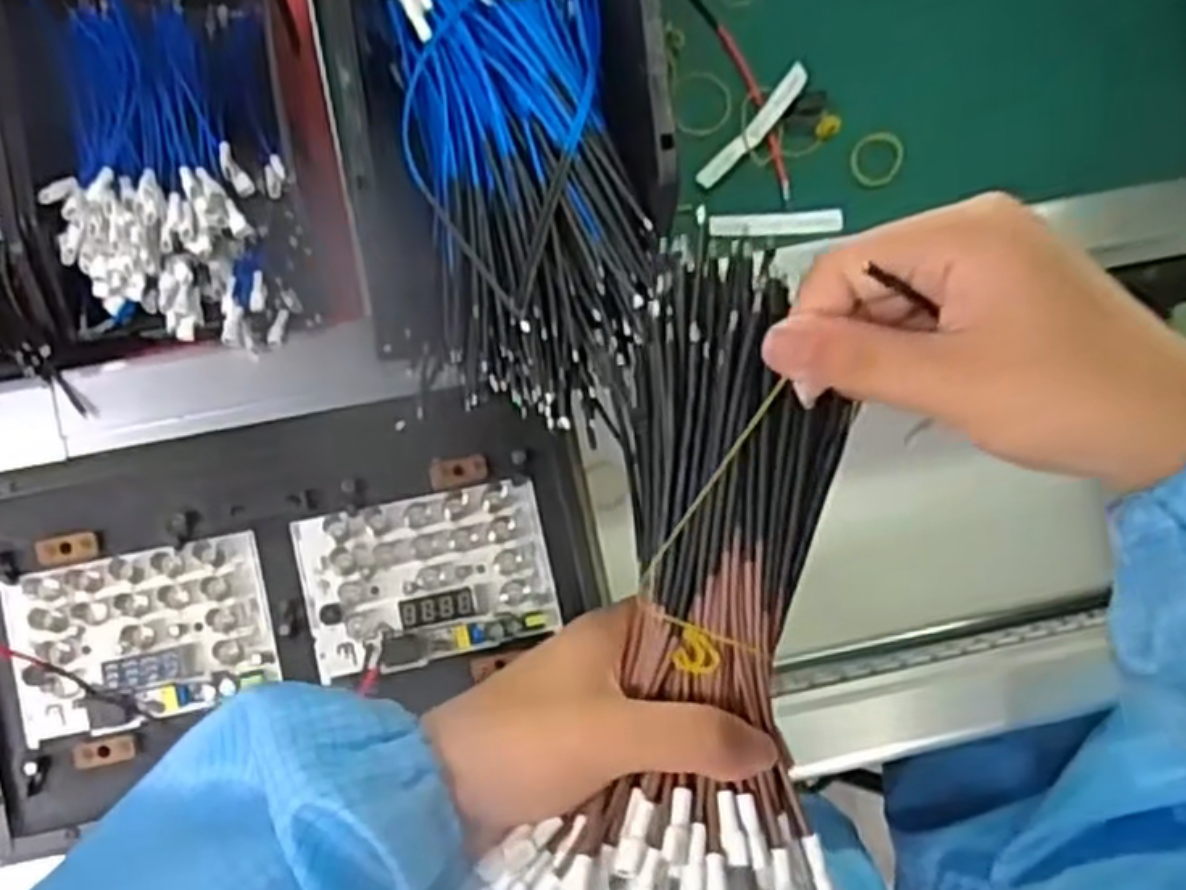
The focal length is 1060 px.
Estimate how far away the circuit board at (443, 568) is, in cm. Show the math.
Edges: (306, 605), (549, 556)
Physical size ~ 13.6 cm
Size in pixels = sqrt((549 - 306)**2 + (605 - 556)**2) = 248 px
Depth = focal length * physical size / size in pixels = 1060 * 13.6 / 248 = 58.1 cm
